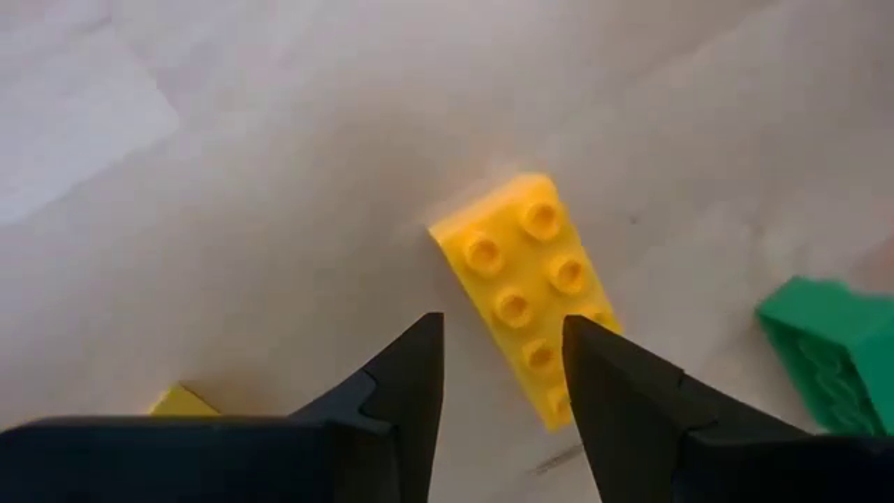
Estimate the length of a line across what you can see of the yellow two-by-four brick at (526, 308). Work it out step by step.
True span ≈ 3.1 cm
Opposite edges: (488, 331), (593, 269)
Apparent span = √((593 - 488)² + (331 - 269)²) = 122 px
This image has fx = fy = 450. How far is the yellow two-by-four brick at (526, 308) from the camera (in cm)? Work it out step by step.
Depth = focal length × true span / apparent span = 450 × 3.1 / 122 = 11.4 cm
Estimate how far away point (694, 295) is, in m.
0.15
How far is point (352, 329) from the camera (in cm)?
13.0
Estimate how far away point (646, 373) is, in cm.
7.3
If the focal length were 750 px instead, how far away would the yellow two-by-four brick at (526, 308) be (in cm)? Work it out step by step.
Depth = focal length × true span / apparent span = 750 × 3.1 / 122 = 19.1 cm
